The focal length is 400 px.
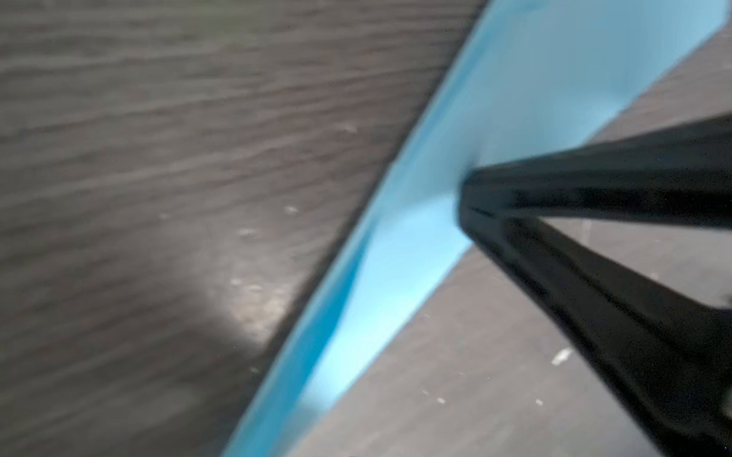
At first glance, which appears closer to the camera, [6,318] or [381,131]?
[6,318]

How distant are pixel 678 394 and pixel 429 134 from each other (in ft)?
0.23

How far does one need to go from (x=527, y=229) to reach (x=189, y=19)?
8.5cm

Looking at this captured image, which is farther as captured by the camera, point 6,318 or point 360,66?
point 360,66

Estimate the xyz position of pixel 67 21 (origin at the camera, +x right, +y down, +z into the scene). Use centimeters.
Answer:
(-4.2, -2.7, 5.5)

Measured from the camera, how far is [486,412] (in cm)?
16.1

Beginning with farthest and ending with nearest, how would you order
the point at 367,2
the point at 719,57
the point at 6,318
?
1. the point at 719,57
2. the point at 367,2
3. the point at 6,318

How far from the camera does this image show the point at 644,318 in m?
0.09

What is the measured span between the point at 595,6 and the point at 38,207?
145mm

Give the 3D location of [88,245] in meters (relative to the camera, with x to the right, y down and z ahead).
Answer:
(-0.046, 0.003, 0.063)

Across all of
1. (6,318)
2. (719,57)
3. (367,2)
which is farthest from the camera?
(719,57)

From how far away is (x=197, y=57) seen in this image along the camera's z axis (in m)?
0.07

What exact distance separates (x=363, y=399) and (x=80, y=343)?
76 mm

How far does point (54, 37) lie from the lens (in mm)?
55

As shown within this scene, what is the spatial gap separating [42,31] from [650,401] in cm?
11.9

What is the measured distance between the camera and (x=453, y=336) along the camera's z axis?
0.437ft

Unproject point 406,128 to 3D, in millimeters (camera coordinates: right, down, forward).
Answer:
(9, -22, 98)

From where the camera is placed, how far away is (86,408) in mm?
69

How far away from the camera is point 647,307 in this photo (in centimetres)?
9.5

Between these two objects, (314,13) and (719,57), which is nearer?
(314,13)

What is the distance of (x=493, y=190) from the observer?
0.10m

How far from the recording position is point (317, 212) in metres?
0.09
